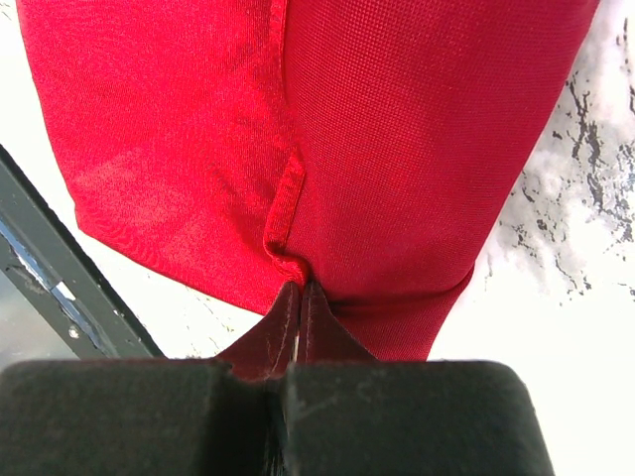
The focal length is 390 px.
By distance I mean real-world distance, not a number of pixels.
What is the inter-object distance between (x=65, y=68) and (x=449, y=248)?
150mm

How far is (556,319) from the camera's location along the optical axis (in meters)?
0.114

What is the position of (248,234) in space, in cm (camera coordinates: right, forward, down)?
(-2.7, 14.5, -0.2)

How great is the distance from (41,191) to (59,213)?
0.015 m

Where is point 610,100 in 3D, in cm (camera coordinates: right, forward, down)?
(6.1, 8.0, -2.9)

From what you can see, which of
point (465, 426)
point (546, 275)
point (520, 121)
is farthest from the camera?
point (546, 275)

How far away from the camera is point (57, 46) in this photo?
139mm

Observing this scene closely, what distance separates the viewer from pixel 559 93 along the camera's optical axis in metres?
0.082

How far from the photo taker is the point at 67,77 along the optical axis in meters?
0.145

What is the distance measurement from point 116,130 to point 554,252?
0.513 ft

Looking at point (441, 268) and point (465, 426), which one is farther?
point (441, 268)

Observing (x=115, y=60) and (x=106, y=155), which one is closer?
(x=115, y=60)

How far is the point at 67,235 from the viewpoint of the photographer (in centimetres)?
23.7

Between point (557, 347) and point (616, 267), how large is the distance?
0.111 feet

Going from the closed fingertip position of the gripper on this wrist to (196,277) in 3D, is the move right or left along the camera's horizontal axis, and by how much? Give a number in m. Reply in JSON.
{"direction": "left", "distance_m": 0.048}

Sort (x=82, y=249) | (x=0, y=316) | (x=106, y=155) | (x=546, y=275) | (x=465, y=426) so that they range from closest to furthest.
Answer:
1. (x=465, y=426)
2. (x=546, y=275)
3. (x=106, y=155)
4. (x=82, y=249)
5. (x=0, y=316)

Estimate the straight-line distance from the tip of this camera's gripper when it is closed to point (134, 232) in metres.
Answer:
0.084

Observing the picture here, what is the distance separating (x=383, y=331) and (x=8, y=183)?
0.242 metres

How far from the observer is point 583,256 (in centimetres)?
10.0

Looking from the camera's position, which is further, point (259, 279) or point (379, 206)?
point (259, 279)

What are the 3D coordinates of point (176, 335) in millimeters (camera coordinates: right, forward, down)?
(-89, 240, 59)

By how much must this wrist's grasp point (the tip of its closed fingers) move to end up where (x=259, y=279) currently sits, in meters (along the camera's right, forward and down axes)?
(-0.018, 0.006, -0.004)

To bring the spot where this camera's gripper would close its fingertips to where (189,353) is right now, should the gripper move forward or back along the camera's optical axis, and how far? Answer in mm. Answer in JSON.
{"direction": "forward", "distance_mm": 96}

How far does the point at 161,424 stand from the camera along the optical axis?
0.031 meters

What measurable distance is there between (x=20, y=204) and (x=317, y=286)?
218 millimetres

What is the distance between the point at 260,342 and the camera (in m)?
0.089

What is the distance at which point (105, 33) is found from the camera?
127 mm
